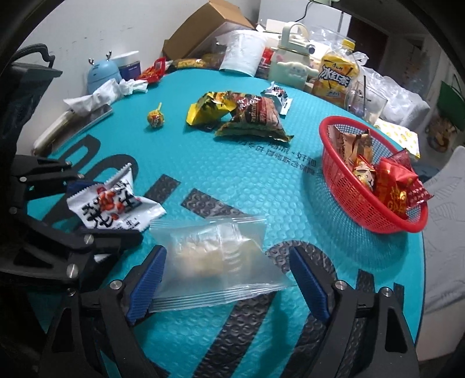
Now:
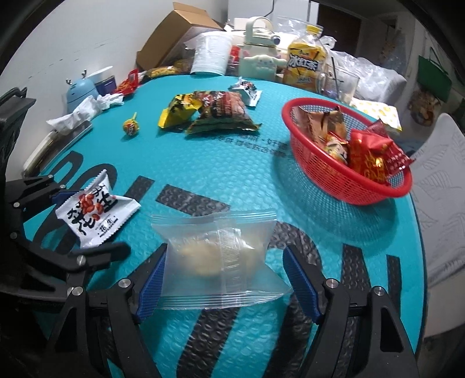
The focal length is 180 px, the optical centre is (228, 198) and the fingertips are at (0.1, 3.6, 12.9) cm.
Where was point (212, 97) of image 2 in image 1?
[247, 100]
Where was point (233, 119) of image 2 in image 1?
[267, 127]
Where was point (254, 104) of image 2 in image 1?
[284, 112]
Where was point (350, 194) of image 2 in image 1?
[370, 222]
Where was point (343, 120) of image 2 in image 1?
[371, 144]
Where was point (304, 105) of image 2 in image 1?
[339, 124]
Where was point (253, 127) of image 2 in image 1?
[284, 138]
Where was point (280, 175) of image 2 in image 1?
[309, 194]
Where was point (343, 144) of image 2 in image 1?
[372, 171]
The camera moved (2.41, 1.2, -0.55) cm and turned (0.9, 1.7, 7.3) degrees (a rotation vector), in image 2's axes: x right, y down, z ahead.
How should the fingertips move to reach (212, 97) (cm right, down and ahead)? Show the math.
Match in image 1: (247, 100)
Lens distortion: too large to triangulate
Depth by eye: about 20.7 cm
Right of the camera: about -2.1 cm
Down from the camera: about -13.3 cm
From the fingertips = (right, down, depth) - fingertips = (-2.1, -13.3, 20.7) - (0.1, 3.6, 12.9) = (-2.2, -16.9, 7.8) cm
Would the fingertips close on that exact spot? no
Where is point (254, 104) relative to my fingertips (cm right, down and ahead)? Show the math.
Match in image 1: (284, 112)
Lens distortion: too large to triangulate
Depth by eye: about 28.0 cm
Right of the camera: about 4.5 cm
Down from the camera: about -16.5 cm
From the fingertips = (right, down, depth) - fingertips = (4.5, -16.5, 28.0) - (0.1, 3.6, 12.9) = (4.4, -20.1, 15.1) cm
Would the fingertips close on that exact spot? no
